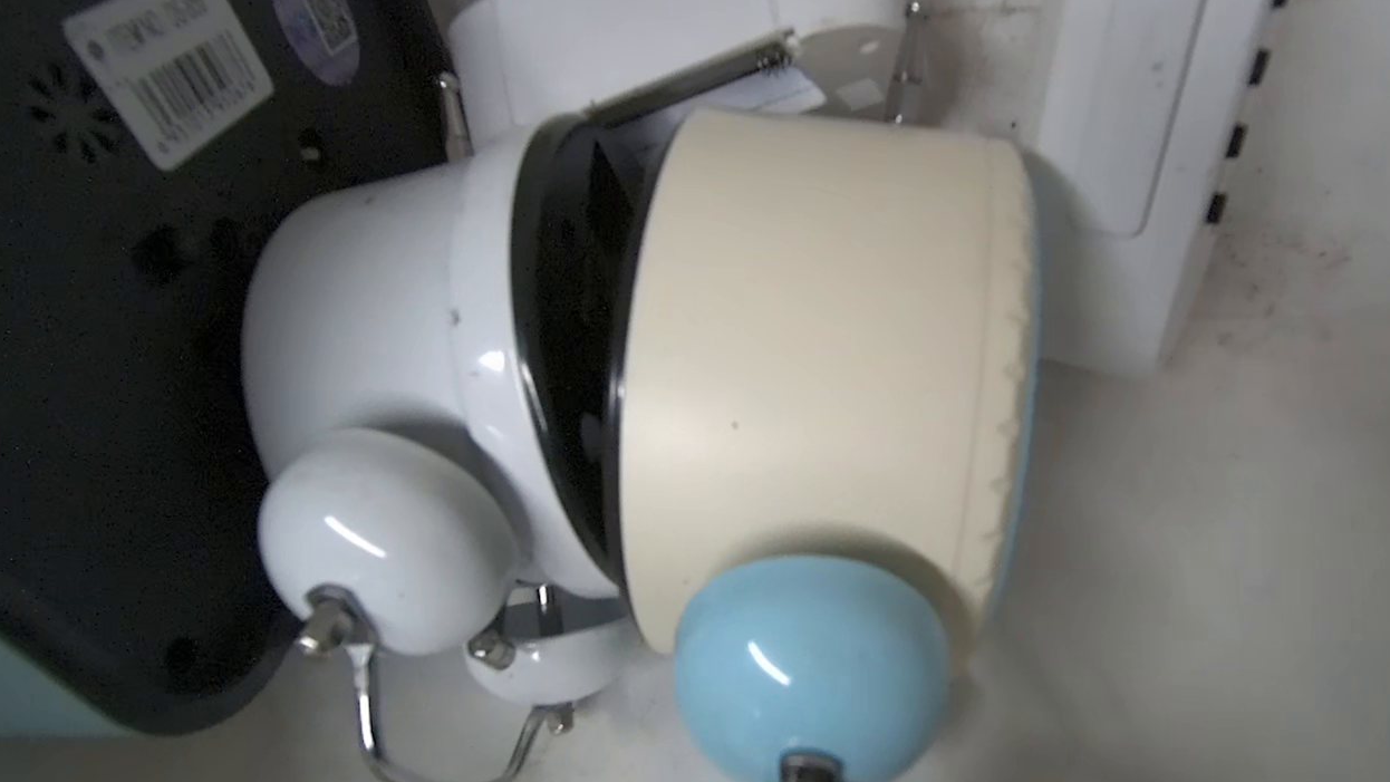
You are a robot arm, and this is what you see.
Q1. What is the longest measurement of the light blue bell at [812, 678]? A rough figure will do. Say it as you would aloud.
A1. three centimetres

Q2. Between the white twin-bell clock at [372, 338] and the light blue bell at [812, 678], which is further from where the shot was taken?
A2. the white twin-bell clock

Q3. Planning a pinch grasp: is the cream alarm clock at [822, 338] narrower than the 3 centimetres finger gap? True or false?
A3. false

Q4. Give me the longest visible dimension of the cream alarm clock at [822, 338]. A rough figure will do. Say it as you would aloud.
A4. eight centimetres

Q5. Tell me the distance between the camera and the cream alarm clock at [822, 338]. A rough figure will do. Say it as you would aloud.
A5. nine centimetres

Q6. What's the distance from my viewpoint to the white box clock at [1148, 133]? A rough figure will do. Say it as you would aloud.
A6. twelve centimetres

